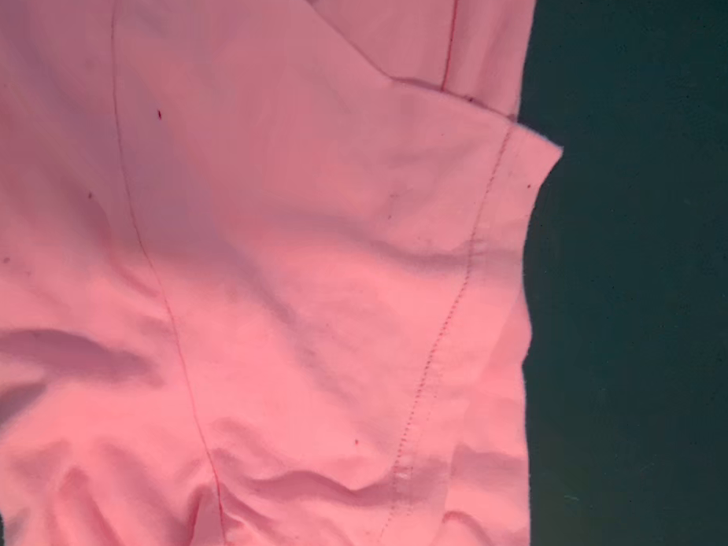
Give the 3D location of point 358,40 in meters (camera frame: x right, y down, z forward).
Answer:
(-0.004, -0.078, 0.204)

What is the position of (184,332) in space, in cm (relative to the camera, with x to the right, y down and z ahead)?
(-6.5, 2.0, 18.0)

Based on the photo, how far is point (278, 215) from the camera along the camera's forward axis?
0.19 m

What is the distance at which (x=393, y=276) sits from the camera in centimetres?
20.8

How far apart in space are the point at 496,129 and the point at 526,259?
0.05 metres

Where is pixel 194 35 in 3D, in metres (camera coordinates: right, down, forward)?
(-0.060, -0.077, 0.182)

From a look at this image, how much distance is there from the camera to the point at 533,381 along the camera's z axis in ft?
0.78

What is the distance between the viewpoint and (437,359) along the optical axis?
0.712ft

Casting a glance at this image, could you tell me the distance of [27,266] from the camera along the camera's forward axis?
0.17m

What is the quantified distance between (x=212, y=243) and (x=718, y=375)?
0.23 m

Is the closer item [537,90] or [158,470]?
[158,470]

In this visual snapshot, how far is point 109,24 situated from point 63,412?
12.8 centimetres

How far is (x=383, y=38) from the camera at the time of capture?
20.7 centimetres

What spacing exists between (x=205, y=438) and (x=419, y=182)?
0.12 m

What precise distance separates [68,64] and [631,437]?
0.881ft

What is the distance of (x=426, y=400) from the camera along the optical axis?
21.6cm

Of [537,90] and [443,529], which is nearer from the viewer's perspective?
[443,529]

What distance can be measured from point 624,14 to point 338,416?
0.644 ft

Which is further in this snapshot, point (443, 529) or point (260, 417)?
point (443, 529)

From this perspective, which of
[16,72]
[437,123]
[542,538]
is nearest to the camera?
[16,72]

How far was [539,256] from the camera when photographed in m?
0.24

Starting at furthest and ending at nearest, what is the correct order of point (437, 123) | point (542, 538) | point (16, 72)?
point (542, 538) > point (437, 123) > point (16, 72)

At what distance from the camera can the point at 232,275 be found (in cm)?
18.5
